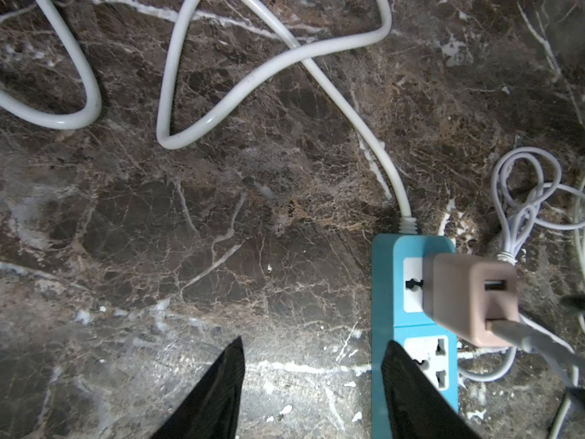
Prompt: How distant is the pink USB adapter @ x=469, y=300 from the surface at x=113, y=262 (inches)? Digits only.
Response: 8.3

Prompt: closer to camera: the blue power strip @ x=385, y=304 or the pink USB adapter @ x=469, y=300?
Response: pink USB adapter

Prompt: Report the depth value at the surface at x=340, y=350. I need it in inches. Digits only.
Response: 7.2

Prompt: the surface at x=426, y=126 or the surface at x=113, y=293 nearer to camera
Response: surface at x=113, y=293

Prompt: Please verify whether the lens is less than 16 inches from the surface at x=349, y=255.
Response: yes

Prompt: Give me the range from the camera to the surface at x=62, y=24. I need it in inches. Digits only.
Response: 6.3

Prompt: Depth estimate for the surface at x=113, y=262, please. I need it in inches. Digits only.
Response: 6.5

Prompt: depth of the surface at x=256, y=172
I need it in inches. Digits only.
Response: 7.1

